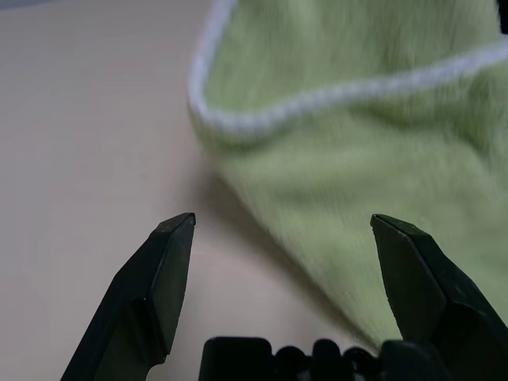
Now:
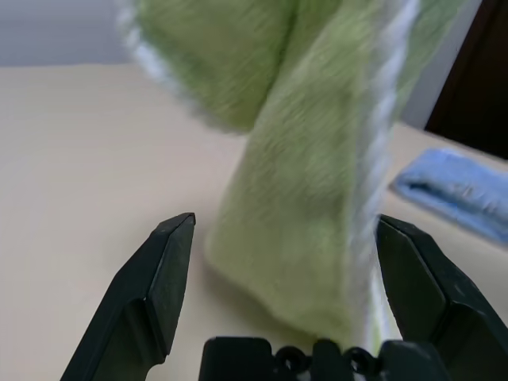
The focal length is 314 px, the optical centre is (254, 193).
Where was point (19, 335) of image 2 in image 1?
[61, 216]
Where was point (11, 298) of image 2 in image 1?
[41, 196]
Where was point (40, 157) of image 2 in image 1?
[10, 96]
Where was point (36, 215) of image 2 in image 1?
[31, 139]
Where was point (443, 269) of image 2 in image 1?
on the gripper
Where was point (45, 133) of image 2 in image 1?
[4, 76]
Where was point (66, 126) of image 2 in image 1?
[23, 67]
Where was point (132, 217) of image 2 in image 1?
[122, 124]
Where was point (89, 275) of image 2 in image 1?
[101, 170]
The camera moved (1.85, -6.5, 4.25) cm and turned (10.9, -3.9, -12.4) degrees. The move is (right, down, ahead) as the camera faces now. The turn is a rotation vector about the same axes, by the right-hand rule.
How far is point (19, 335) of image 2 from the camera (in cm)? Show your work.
Same point in image 1: (61, 216)
Lens distortion: small
Corrected for the turn = (61, 216) rotated by (-10.9, 3.9, 12.4) degrees = (79, 235)
Shift in y = 235 - 335 = -100 px
Pixels from centre = 235 - 193 = 42 px
Depth = (focal length * move down - pixels from centre * move ahead) / shift = (314 * (-6.5) - 42 * 4.25) / (-100) = (-2041 - 178.5) / (-100) = -2219.5 / (-100) = 22.2 cm
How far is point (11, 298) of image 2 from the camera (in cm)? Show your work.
Same point in image 1: (41, 196)
Lens distortion: small
Corrected for the turn = (41, 196) rotated by (-10.9, 3.9, 12.4) degrees = (67, 212)
Shift in y = 212 - 298 = -86 px
Pixels from centre = 212 - 193 = 19 px
Depth = (focal length * move down - pixels from centre * move ahead) / shift = (314 * (-6.5) - 19 * 4.25) / (-86) = (-2041 - 80.75) / (-86) = -2121.75 / (-86) = 24.7 cm
